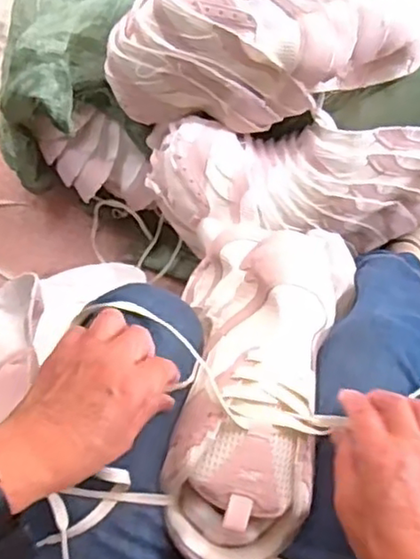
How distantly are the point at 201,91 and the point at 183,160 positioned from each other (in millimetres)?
82

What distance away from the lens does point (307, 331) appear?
0.473 metres

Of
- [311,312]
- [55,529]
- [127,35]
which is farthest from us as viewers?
[127,35]

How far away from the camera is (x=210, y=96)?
73.2 cm

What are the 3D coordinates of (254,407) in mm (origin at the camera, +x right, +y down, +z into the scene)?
(31, 89, 440)

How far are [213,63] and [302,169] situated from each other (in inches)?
6.28

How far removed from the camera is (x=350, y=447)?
40.6 centimetres

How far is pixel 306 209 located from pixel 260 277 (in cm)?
29.6

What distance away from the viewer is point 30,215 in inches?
38.83

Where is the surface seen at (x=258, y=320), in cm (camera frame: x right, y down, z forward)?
(3.7, 3.1, 47.1)

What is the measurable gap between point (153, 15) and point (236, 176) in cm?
20.5

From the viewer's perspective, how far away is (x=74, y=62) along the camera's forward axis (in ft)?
2.631

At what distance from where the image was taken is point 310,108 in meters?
0.739

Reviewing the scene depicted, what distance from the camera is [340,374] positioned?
47.6cm

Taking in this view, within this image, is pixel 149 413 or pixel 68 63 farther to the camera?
pixel 68 63

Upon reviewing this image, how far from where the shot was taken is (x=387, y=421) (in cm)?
40.7

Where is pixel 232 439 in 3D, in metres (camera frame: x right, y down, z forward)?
(0.016, 0.109, 0.434)

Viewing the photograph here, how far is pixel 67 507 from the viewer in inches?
16.68

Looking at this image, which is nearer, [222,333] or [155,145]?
[222,333]

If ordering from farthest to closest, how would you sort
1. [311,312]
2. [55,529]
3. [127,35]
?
[127,35] → [311,312] → [55,529]

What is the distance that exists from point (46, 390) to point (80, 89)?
1.797ft

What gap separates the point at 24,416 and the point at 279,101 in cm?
48.1

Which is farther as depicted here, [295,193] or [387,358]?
[295,193]
